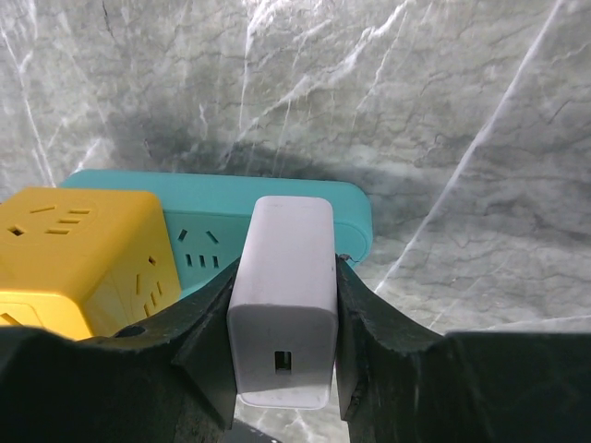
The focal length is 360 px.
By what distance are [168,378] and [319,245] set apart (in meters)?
0.065

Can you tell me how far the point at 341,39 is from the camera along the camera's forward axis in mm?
143

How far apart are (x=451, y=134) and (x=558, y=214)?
2.01 inches

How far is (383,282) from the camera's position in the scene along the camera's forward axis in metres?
0.196

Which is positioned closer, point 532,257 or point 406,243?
point 532,257

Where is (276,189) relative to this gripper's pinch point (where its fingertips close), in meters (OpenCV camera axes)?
(-0.006, -0.032, 0.013)

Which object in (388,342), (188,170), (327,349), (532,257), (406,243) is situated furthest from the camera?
(188,170)

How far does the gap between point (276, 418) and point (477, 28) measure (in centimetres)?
34.8

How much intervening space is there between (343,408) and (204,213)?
91 mm

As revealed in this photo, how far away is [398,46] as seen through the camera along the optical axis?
135mm

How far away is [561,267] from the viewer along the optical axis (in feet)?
0.482

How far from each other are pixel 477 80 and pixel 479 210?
0.053 m

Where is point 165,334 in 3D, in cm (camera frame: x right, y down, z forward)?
(-2.7, 2.3, 7.2)

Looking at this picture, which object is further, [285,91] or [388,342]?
[285,91]

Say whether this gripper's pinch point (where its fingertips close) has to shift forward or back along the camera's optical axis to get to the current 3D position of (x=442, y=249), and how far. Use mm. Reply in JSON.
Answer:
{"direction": "forward", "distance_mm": 20}

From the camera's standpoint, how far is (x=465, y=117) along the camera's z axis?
13.6 cm

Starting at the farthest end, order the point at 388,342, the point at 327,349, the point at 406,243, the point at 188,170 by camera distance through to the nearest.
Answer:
the point at 188,170
the point at 406,243
the point at 327,349
the point at 388,342

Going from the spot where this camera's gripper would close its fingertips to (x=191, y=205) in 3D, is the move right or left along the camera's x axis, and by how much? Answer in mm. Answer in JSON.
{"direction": "left", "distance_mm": 41}

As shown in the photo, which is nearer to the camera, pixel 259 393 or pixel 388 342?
pixel 388 342

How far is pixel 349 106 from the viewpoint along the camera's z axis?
0.156 metres

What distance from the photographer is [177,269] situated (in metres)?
0.166

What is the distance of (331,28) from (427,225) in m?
0.094

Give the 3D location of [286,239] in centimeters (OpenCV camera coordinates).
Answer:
(-0.5, 0.6, 11.9)

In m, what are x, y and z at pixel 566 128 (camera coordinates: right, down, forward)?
(0.090, -0.031, 0.123)

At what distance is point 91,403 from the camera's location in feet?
0.148

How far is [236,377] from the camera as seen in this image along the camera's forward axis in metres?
0.114

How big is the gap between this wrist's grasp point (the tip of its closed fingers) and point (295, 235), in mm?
31
